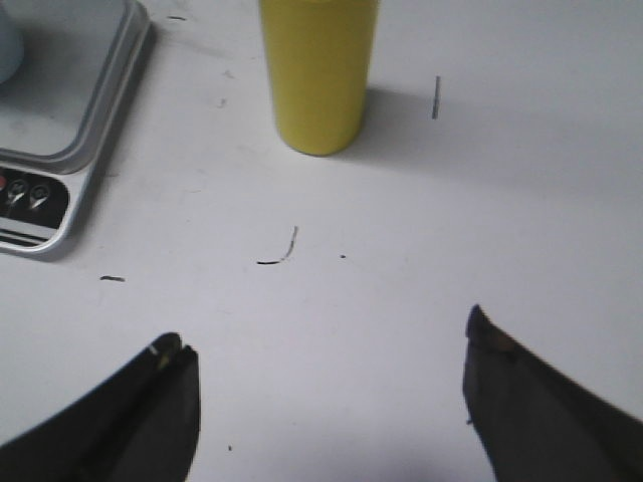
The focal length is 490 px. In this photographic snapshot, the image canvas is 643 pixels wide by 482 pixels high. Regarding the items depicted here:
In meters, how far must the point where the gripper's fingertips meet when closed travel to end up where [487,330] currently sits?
0.036

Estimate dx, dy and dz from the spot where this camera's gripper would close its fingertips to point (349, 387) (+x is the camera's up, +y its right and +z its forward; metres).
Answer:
(-0.063, 0.015, 0.181)

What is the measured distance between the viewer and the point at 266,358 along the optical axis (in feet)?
0.991

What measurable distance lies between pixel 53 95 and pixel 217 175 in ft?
0.370

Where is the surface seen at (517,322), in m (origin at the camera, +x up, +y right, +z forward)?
(-0.059, 0.126, 0.315)

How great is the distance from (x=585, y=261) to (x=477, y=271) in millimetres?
73

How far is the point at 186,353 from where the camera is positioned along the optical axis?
0.357 ft

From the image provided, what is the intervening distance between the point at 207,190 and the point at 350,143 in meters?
0.106

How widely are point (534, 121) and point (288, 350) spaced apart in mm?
246

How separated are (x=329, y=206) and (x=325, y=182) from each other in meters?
0.019

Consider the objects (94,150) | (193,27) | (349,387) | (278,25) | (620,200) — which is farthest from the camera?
(193,27)

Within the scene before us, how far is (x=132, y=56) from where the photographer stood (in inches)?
13.84

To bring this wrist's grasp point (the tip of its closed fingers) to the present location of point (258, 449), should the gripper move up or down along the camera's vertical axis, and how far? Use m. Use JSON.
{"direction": "down", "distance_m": 0.094}

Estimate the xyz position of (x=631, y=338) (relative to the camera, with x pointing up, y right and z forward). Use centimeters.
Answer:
(-6.9, 19.6, 31.3)

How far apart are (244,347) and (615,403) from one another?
22.5cm

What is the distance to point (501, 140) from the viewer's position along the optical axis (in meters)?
0.364

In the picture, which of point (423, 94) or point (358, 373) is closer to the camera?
point (358, 373)

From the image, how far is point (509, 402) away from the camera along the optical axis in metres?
0.091

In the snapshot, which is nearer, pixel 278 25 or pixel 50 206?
pixel 278 25

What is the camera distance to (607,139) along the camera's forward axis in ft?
1.204

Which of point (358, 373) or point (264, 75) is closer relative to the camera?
point (358, 373)

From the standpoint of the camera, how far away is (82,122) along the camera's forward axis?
1.031 ft

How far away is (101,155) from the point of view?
347mm

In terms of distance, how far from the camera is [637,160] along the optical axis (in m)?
0.361

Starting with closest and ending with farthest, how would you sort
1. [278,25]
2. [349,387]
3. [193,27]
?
[278,25] → [349,387] → [193,27]

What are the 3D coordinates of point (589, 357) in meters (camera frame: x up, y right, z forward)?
(-0.079, 0.167, 0.308)

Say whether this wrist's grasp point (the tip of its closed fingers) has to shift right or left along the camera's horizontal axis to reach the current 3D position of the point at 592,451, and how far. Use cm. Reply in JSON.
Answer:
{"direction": "right", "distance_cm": 3.3}
